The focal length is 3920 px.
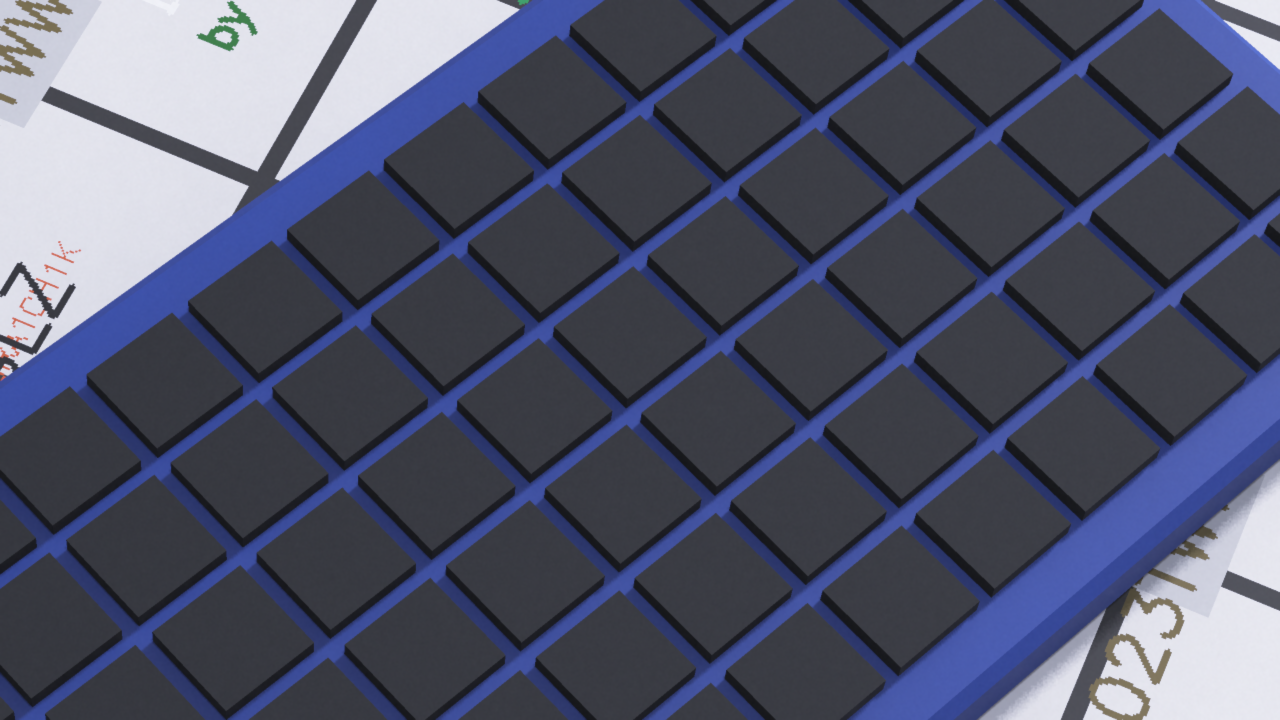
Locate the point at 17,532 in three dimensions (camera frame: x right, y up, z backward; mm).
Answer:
(-88, -24, -554)

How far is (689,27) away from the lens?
605 mm

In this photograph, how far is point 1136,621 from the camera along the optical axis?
0.580 meters

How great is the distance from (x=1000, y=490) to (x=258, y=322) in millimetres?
111

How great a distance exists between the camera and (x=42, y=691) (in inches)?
21.37

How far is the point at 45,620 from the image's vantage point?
0.548 meters

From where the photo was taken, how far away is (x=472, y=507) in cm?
56.1

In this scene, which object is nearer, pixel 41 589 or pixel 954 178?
pixel 41 589

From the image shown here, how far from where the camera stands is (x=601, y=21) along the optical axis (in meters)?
0.604

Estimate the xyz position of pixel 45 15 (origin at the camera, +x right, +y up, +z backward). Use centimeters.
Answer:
(-9.4, 5.4, -61.7)

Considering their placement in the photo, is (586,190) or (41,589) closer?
(41,589)

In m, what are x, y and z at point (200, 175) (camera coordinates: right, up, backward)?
(-0.068, 0.028, -0.605)

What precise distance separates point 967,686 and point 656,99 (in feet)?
0.350

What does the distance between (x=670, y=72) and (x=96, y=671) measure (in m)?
0.131

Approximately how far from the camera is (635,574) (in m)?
0.562

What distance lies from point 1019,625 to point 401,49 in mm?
139

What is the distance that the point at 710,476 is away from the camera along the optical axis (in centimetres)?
56.7

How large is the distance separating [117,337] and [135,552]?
37 millimetres

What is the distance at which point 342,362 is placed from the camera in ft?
1.875

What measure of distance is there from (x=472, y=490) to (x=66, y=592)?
0.195 feet
